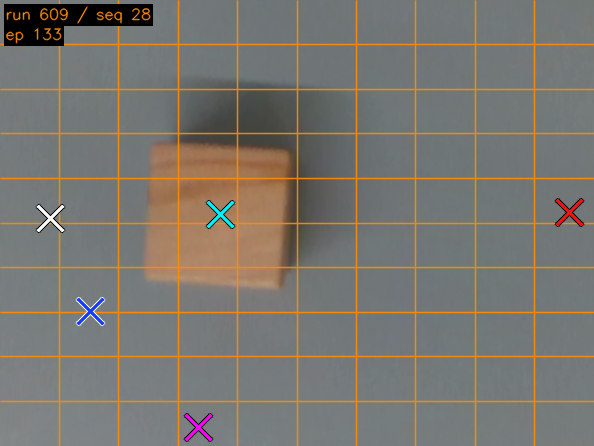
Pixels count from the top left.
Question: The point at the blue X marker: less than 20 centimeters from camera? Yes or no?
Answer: No.

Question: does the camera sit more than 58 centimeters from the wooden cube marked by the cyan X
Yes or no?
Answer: No.

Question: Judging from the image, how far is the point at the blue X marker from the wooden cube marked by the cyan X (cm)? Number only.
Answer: 7.5

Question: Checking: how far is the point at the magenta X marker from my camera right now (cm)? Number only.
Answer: 43.1

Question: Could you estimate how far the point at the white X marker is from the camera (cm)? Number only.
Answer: 42.8

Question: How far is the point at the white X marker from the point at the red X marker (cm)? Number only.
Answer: 18.1

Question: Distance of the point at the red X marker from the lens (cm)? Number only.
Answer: 42.2

